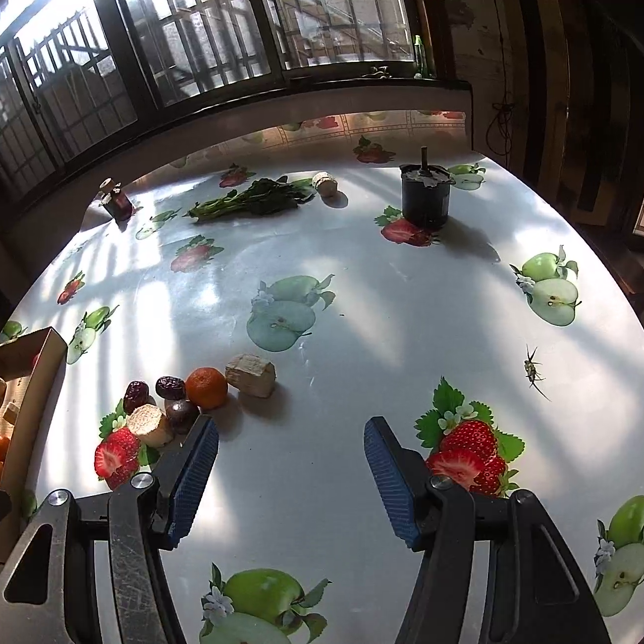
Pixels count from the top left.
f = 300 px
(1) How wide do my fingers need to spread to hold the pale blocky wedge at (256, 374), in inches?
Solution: It measures about 1.5 inches.
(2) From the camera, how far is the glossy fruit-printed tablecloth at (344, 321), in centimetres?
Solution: Looks like 25.0 centimetres.
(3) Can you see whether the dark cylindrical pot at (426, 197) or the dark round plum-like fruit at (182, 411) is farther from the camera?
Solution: The dark cylindrical pot is more distant.
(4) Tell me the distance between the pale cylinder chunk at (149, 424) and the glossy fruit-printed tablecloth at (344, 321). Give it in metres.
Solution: About 0.175 metres apart.
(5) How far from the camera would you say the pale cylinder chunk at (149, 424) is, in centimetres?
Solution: Somewhere near 20.3 centimetres.
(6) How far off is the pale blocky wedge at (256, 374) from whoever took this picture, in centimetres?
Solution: The depth is 20.8 centimetres.
